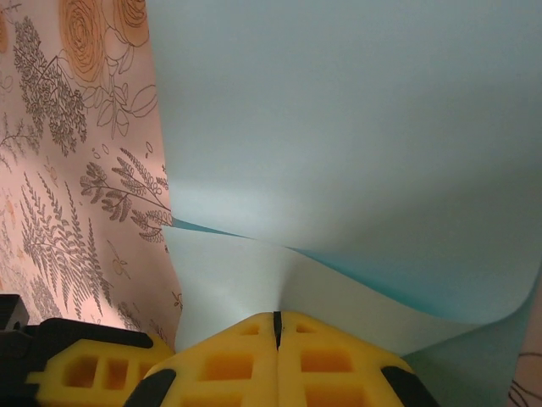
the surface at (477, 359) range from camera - 63 mm
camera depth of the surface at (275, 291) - 93 mm
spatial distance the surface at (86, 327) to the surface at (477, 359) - 123 mm
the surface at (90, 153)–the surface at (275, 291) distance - 112 mm
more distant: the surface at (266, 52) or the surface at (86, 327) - the surface at (86, 327)
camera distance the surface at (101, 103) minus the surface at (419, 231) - 68 mm
